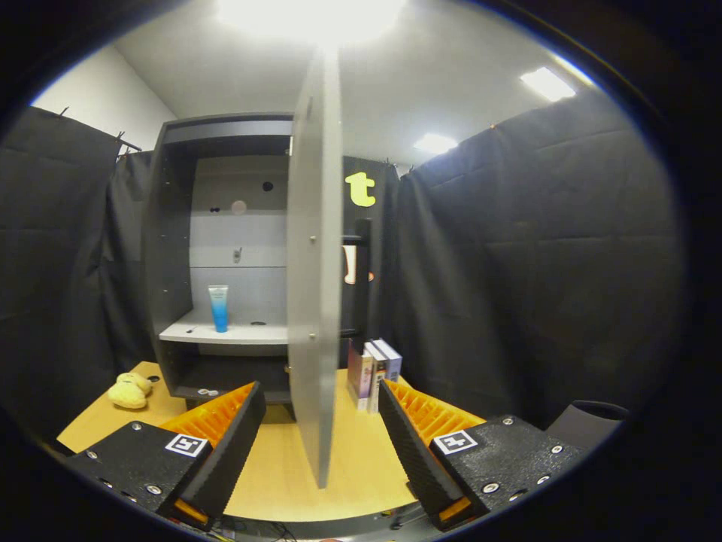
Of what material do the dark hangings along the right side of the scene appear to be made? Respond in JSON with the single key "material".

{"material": "fabric"}

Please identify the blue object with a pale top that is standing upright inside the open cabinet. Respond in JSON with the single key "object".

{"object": "squeeze tube"}

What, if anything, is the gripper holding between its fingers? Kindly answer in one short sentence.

The gripper does not appear to be holding anything.

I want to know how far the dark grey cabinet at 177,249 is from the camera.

about 54.3 cm

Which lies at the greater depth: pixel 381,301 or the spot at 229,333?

pixel 381,301

